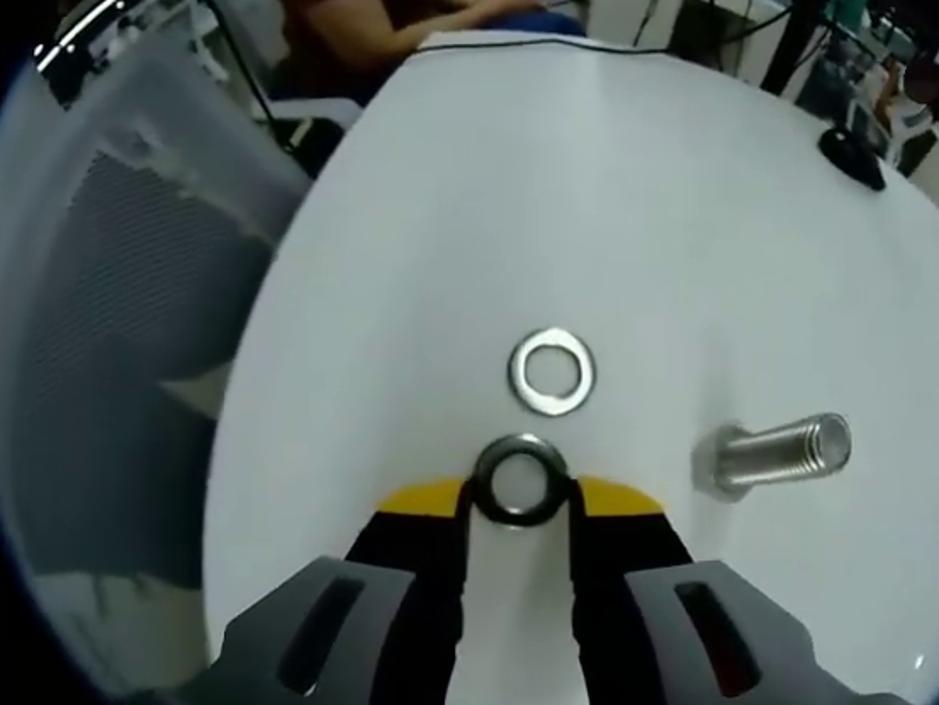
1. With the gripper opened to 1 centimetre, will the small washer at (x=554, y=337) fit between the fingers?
No
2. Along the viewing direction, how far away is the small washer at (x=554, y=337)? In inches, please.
The camera sees the small washer at (x=554, y=337) at a depth of 5.9 inches.
